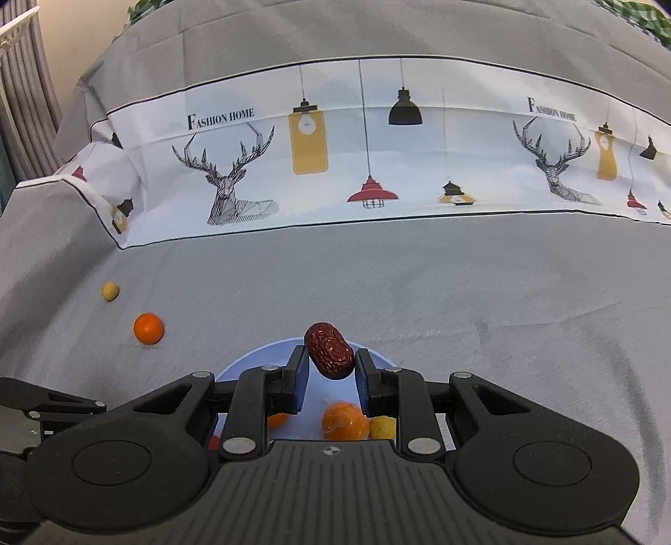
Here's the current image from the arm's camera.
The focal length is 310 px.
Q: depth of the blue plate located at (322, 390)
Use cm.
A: 26.3 cm
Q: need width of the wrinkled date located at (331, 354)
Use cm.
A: 1.7 cm
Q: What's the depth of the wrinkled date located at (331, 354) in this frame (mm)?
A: 137 mm
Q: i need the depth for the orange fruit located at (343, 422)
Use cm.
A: 21.0 cm
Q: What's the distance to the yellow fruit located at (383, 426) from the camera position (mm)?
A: 218 mm
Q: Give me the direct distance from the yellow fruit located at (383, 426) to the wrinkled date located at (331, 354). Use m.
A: 0.118 m
